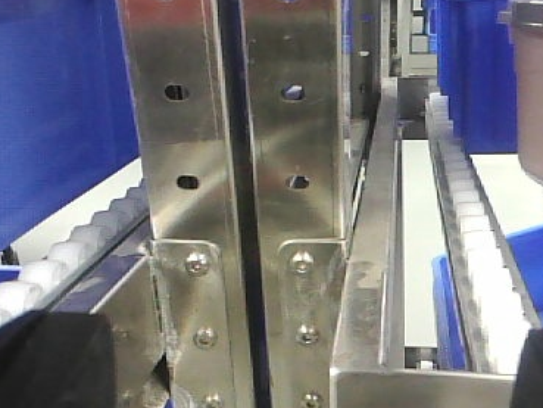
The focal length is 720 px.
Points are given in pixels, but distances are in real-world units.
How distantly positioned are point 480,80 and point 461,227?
11.58 inches

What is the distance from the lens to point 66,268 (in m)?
0.425

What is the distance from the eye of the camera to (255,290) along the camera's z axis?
40.4 cm

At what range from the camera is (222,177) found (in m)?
0.372

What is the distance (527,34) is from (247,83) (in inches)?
11.66

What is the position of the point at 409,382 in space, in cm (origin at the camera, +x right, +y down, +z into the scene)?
(5.2, 6.7, 27.2)

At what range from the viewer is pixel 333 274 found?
1.278 ft

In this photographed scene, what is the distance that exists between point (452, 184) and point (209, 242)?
237 mm

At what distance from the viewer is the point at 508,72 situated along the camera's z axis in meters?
0.722

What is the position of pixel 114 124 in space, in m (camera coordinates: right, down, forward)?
(-0.143, -0.072, 0.668)

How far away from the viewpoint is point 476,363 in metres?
0.322

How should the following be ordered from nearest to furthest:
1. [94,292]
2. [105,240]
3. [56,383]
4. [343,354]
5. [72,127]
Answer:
[56,383] → [343,354] → [94,292] → [105,240] → [72,127]

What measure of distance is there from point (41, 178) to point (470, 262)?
0.315m

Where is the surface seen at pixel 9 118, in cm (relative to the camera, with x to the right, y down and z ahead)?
(-17.6, -5.7, 49.8)

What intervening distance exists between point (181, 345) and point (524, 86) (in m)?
0.348

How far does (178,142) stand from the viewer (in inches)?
14.40

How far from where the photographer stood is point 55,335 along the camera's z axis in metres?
0.103

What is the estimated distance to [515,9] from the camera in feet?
1.762

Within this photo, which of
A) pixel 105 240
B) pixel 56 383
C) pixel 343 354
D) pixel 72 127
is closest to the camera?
pixel 56 383

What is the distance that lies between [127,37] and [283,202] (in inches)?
4.35

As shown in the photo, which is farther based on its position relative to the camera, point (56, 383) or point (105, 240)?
point (105, 240)

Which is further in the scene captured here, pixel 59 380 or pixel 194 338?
pixel 194 338

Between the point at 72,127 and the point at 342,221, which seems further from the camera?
the point at 72,127
